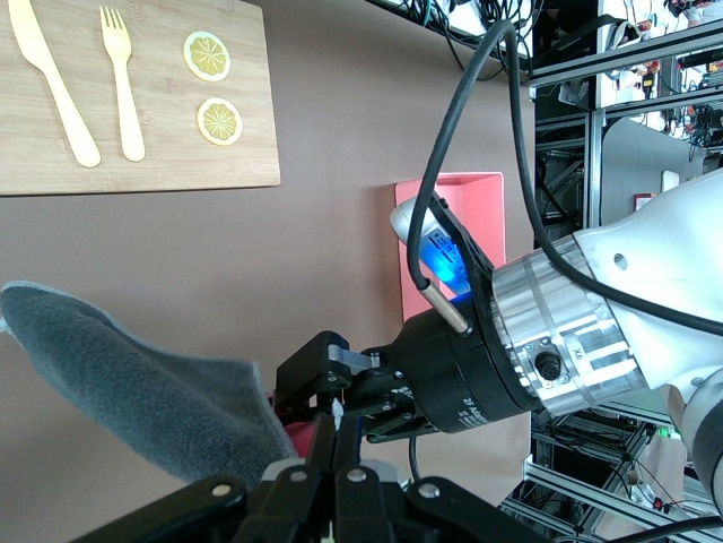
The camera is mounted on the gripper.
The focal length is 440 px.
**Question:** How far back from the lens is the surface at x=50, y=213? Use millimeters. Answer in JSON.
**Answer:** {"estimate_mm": 452}

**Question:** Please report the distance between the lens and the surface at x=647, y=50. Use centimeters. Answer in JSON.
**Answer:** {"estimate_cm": 100.8}

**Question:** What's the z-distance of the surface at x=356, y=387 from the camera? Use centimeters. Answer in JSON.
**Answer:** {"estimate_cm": 30.5}

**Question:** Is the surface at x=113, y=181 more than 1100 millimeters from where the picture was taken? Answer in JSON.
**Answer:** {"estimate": false}

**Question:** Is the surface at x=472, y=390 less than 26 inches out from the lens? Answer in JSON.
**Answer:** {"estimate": true}

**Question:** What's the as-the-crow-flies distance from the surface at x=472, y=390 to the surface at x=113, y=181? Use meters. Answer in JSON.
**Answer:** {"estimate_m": 0.444}

